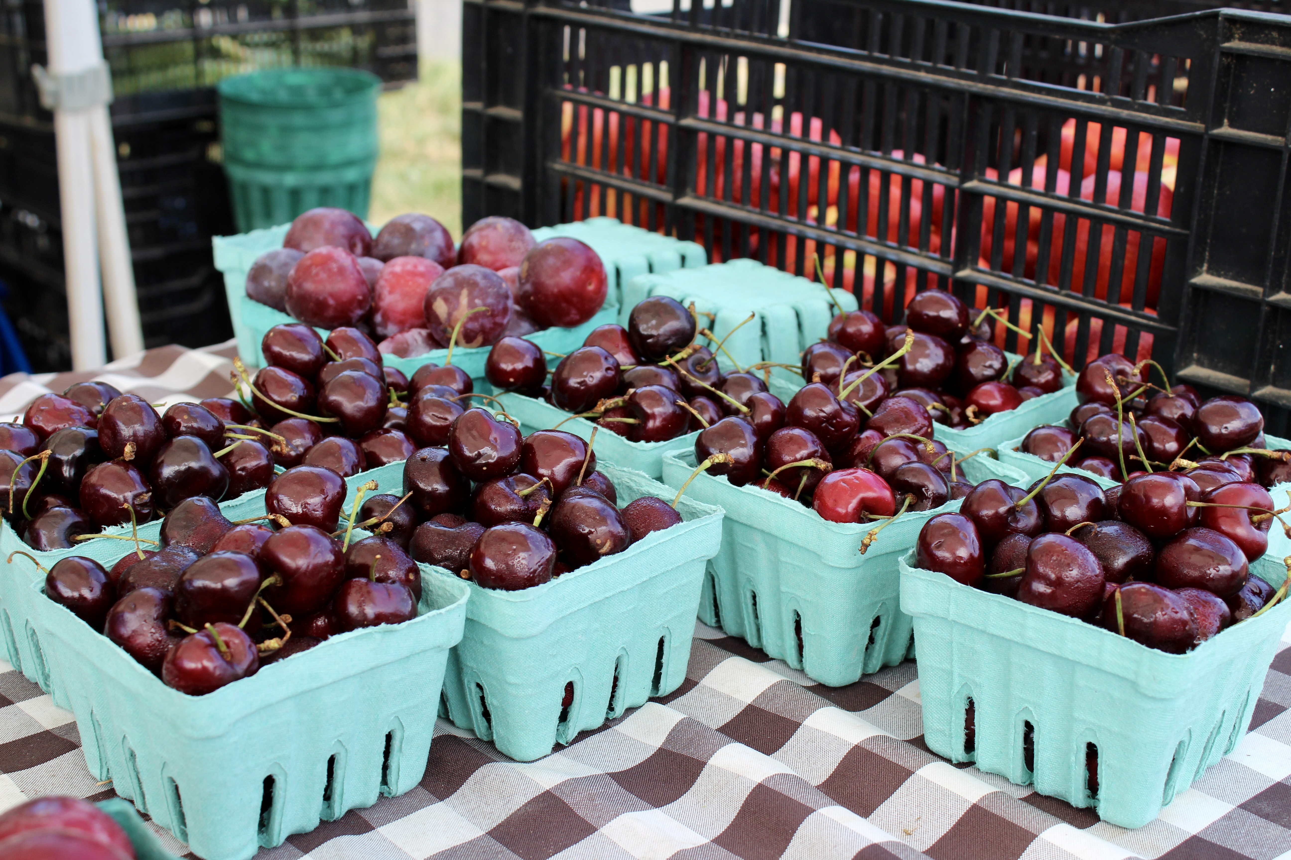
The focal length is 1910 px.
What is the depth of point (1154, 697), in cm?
52.4
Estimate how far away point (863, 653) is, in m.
0.59
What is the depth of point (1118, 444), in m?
0.61
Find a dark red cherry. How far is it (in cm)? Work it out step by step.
Position in the image: (209, 660)
Edge pixels: (161, 676), (254, 645)
Size in pixels = √((254 - 161)² + (676 - 645)²) = 98 px
Actual size ≈ 2.6 cm
Distance from the camera = focal length × actual size / size in pixels = 1910 × 2.6 / 98 = 50.7 cm
